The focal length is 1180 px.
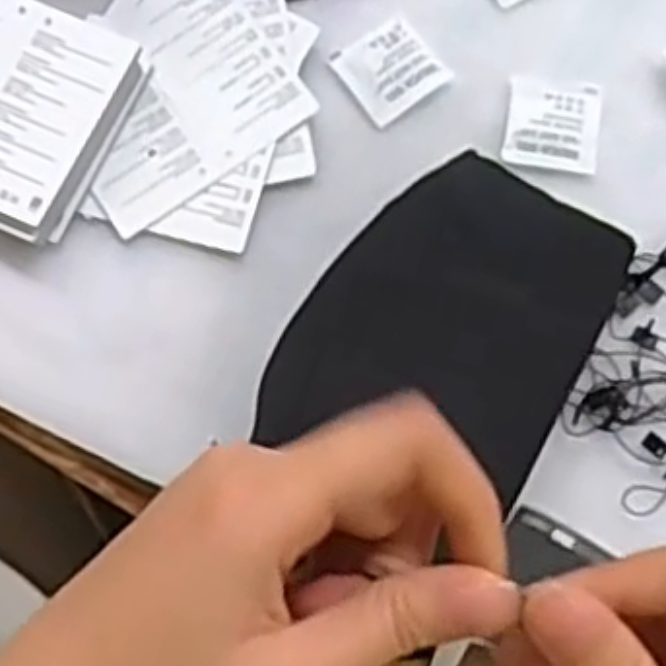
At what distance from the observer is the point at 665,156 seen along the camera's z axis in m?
0.496

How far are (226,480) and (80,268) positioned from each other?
0.255 m

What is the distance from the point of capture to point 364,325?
0.418 metres

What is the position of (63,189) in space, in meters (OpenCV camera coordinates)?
(-0.111, -0.059, 0.485)

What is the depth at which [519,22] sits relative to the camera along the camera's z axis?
51.2cm

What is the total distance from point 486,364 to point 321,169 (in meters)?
0.125

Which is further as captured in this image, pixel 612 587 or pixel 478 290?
pixel 478 290

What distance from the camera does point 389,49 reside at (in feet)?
1.668

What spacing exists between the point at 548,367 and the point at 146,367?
16.4 cm

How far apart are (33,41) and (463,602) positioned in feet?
1.100

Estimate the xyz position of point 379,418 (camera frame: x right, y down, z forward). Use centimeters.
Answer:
(1.0, 1.9, 26.7)

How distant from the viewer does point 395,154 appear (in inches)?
19.65

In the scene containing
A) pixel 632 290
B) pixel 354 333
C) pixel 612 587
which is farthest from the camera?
pixel 632 290

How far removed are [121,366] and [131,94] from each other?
11.6 cm

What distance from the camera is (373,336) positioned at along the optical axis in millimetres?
418

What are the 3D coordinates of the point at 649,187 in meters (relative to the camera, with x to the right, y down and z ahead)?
(0.133, -0.061, 0.492)

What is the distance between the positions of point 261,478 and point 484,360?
7.14 inches

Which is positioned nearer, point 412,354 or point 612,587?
point 612,587

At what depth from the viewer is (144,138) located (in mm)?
503

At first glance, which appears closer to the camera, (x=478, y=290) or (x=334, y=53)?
(x=478, y=290)

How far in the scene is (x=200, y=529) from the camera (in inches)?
9.99

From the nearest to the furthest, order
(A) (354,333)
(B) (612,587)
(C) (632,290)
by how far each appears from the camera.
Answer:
(B) (612,587) < (A) (354,333) < (C) (632,290)

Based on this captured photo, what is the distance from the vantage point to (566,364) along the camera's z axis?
43.4cm
